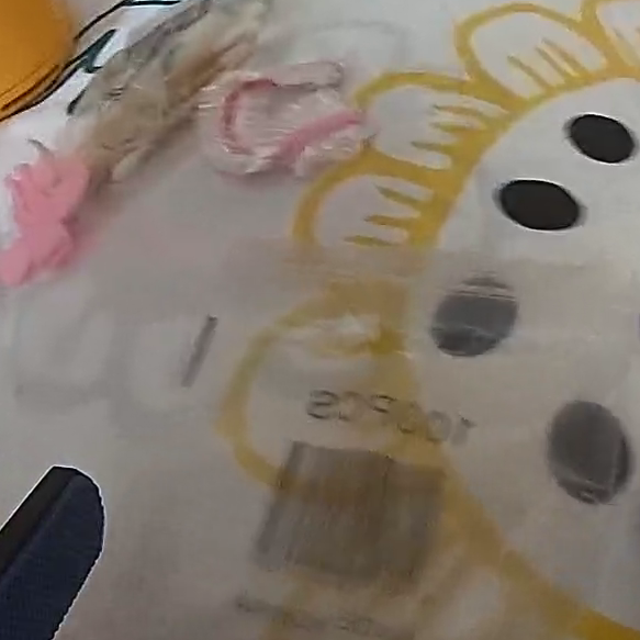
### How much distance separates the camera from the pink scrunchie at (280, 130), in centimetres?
18.4cm

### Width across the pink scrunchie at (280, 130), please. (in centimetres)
4.7cm

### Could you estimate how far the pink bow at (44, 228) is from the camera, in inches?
6.6in

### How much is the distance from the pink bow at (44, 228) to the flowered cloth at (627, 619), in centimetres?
16.6cm

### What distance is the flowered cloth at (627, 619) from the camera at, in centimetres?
10.1cm

